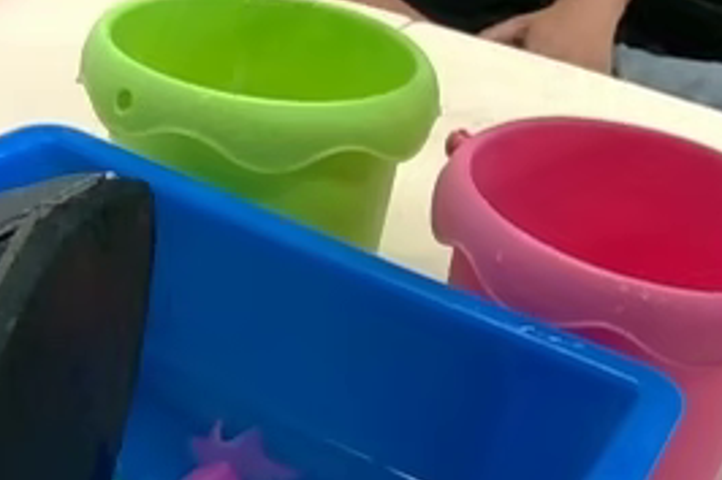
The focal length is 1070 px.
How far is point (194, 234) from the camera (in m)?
0.28
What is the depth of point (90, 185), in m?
0.09
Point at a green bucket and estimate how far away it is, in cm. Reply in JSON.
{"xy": [240, 112], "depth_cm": 30.0}
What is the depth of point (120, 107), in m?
0.31
